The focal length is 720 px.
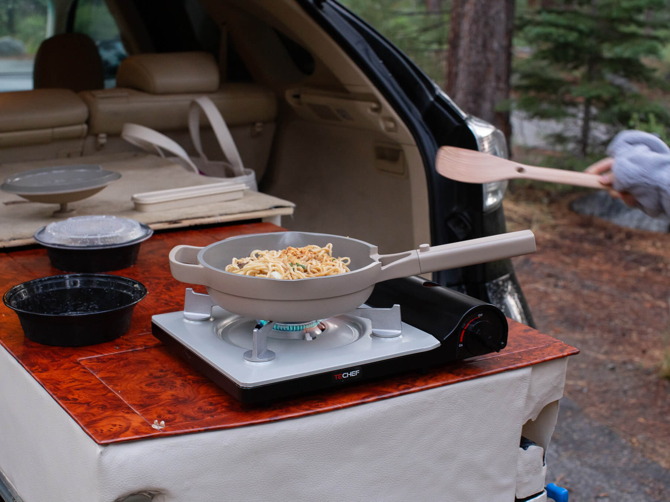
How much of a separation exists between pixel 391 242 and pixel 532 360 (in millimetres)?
1351

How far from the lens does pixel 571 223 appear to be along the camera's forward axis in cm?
598

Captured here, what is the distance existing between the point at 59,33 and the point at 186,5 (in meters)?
0.59

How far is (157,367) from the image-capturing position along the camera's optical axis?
4.05 feet

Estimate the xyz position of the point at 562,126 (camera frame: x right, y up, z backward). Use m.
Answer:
(2.90, 1.59, -9.30)

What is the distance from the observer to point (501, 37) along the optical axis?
580 cm

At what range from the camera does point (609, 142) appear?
20.1ft

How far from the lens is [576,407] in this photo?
318cm

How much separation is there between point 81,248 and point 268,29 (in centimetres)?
176

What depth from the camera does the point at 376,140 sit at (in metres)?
2.65

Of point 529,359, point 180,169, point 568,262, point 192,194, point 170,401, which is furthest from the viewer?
point 568,262

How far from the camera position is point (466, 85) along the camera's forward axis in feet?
19.6

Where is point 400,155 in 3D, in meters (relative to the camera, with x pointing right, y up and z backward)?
(0.23, 0.33, -2.52)

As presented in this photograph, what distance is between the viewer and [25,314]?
1.26 m

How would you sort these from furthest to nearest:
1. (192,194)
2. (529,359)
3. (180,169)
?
(180,169) > (192,194) > (529,359)

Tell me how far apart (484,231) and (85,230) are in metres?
1.18

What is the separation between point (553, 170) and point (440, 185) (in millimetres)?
781

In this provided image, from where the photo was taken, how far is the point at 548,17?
5916 mm

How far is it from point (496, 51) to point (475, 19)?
0.99 feet

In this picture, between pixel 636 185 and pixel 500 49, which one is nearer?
pixel 636 185

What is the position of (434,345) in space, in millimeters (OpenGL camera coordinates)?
(164, -157, -1201)

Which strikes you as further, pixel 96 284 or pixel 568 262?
pixel 568 262
